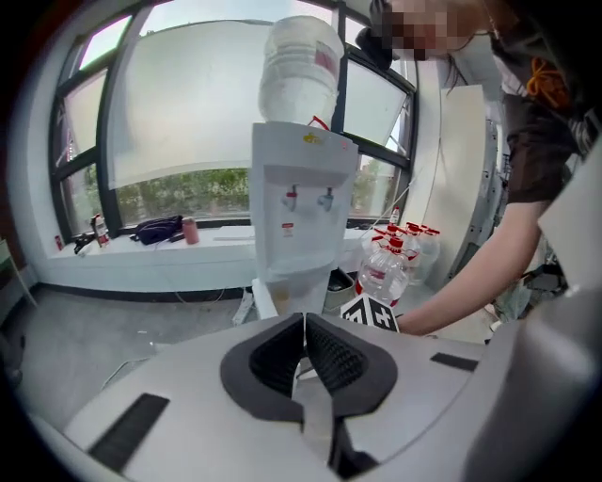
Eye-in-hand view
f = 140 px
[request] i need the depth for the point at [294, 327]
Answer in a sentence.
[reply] In camera coordinates, the point at [294, 327] has a depth of 9.0 cm.
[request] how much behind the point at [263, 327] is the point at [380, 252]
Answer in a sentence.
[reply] Seen from the camera, the point at [380, 252] lies further off than the point at [263, 327] by about 55.3 cm.
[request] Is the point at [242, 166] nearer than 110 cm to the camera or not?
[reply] Yes
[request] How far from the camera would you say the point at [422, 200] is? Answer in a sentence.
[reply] The point at [422, 200] lies at roughly 111.0 cm from the camera.
